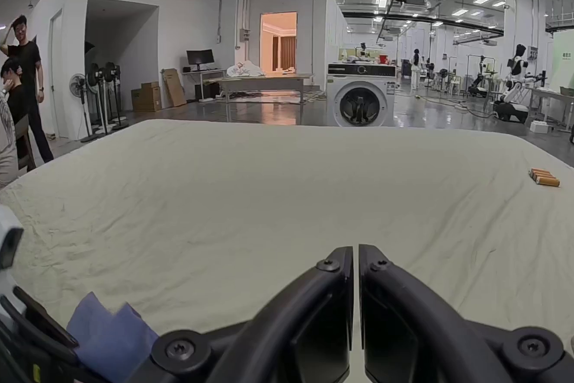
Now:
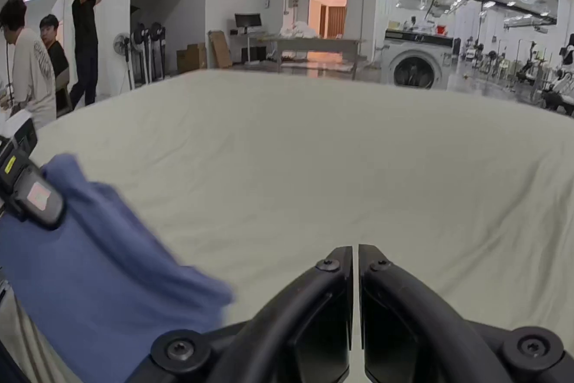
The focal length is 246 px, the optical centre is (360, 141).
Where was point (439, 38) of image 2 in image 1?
[382, 68]
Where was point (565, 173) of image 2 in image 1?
[491, 209]
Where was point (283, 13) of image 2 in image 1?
[235, 47]
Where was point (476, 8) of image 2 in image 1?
[426, 28]
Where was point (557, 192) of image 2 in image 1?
[475, 235]
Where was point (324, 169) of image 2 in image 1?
[241, 235]
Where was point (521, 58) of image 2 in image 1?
[471, 72]
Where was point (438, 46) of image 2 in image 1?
[381, 76]
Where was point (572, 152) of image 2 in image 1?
[505, 180]
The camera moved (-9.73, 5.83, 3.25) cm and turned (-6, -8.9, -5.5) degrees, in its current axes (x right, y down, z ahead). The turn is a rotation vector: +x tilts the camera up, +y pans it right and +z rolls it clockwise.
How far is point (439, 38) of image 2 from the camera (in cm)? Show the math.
In image 1: (382, 68)
Lens distortion: too large to triangulate
Depth ≈ 186.4 cm
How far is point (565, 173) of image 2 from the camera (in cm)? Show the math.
In image 1: (491, 209)
Lens distortion: too large to triangulate
Depth ≈ 39.5 cm
